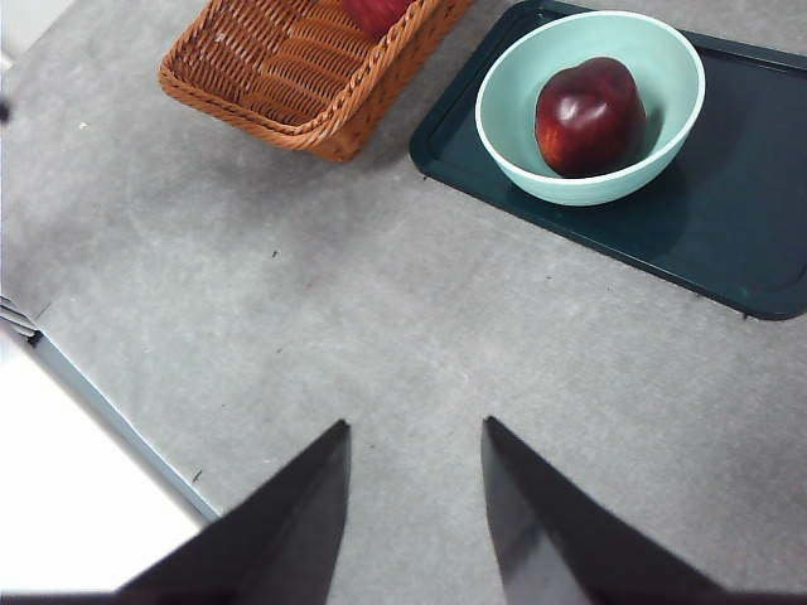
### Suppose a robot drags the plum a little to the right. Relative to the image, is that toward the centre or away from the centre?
Away from the centre.

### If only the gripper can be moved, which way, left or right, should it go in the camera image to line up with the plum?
Right.

